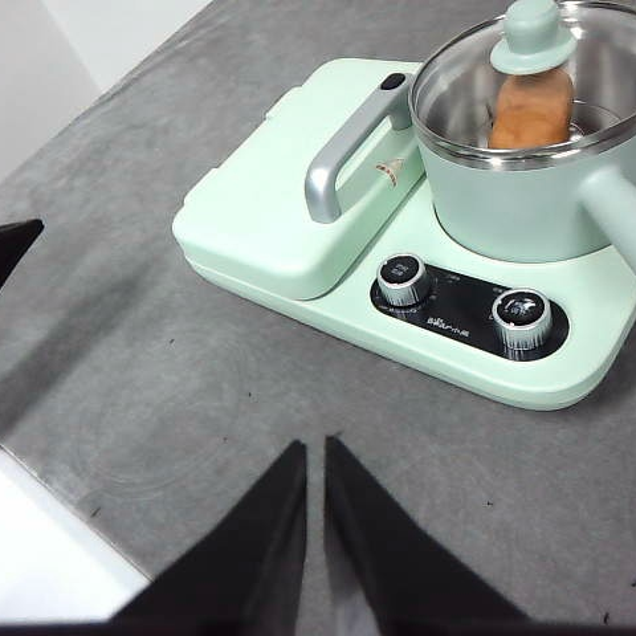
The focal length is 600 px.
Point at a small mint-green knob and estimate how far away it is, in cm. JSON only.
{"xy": [535, 45], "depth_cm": 34.5}
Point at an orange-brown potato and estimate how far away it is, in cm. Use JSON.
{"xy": [533, 102], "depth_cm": 36.6}
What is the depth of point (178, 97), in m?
0.840
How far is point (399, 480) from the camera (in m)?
0.391
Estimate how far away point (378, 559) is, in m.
0.077
